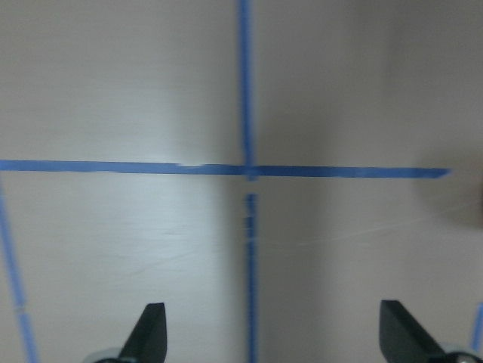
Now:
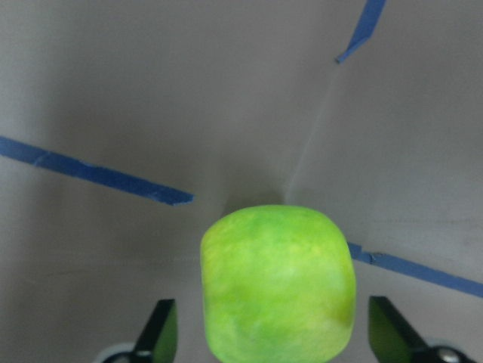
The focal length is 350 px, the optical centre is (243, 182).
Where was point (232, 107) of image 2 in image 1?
[466, 108]
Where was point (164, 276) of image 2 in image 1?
[439, 221]
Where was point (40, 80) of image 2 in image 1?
[356, 128]
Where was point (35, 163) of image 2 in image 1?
[358, 175]
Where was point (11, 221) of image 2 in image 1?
[348, 211]
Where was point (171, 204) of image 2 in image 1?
[437, 176]
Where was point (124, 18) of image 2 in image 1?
[398, 80]
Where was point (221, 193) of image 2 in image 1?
[467, 161]
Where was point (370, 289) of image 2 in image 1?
out of view
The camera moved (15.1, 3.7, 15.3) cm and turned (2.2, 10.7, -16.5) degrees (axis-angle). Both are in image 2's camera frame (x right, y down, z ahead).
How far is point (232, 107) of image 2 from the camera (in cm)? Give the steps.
In image 1: (466, 108)
Lens distortion: small
Corrected for the turn = (466, 108) rotated by (-2.2, -10.7, 16.5) degrees = (391, 179)
Shift in x = 391 - 232 = 159 px
Pixels from centre = 391 - 243 = 148 px
Depth = (focal length * move right - pixels from centre * move ahead) / shift = (350 * 15.1 - 148 * 15.3) / 159 = (5285 - 2264.4) / 159 = 3020.6 / 159 = 19.0 cm
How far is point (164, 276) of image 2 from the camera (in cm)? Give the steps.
In image 1: (439, 221)
Lens distortion: small
Corrected for the turn = (439, 221) rotated by (-2.2, -10.7, 16.5) degrees = (343, 273)
Shift in x = 343 - 164 = 179 px
Pixels from centre = 343 - 243 = 100 px
Depth = (focal length * move right - pixels from centre * move ahead) / shift = (350 * 15.1 - 100 * 15.3) / 179 = (5285 - 1530) / 179 = 3755 / 179 = 21.0 cm
